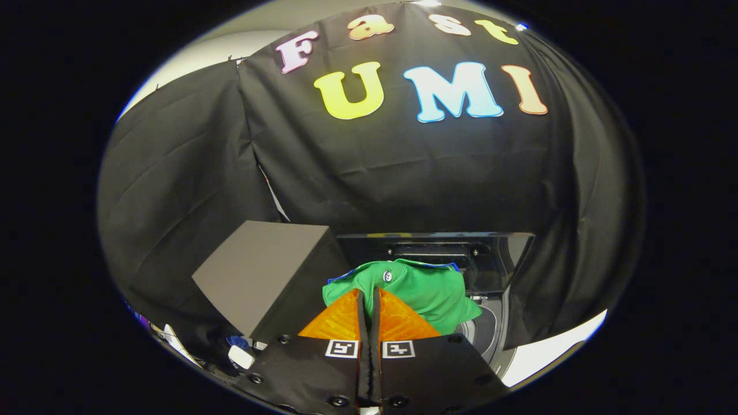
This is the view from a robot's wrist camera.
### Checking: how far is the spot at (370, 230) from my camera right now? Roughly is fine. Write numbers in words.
one hundred seven centimetres

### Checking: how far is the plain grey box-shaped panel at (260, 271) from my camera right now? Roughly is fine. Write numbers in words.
thirty-two centimetres

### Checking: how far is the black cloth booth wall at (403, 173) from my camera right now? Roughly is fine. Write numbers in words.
eighty-two centimetres

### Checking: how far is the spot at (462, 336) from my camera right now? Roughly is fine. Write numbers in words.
six centimetres

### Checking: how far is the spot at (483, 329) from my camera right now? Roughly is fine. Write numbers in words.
thirty-two centimetres

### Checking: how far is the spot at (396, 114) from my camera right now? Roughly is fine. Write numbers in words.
sixty-nine centimetres

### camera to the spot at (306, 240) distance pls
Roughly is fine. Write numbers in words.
thirty-eight centimetres

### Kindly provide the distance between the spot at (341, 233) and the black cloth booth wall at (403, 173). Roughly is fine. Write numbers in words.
fifty-seven centimetres

